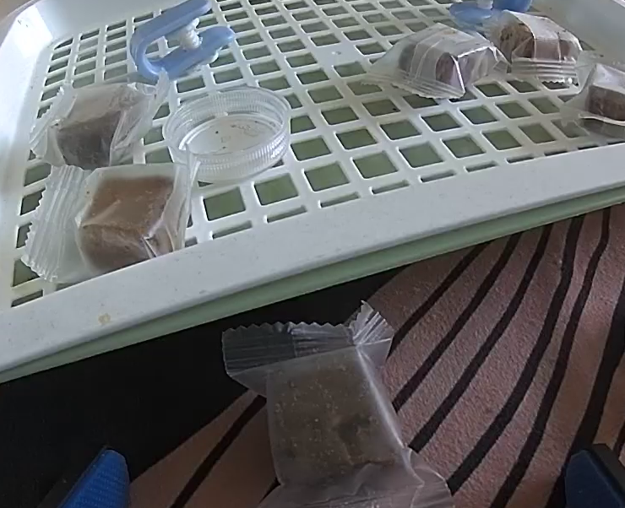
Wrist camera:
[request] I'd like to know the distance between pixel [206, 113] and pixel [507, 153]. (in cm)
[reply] Roughly 10 cm
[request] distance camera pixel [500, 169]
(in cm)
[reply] Roughly 12 cm
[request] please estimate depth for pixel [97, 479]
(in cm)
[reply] Roughly 10 cm
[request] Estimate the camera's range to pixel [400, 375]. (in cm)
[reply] Roughly 12 cm
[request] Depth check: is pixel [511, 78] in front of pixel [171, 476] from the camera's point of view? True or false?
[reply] False
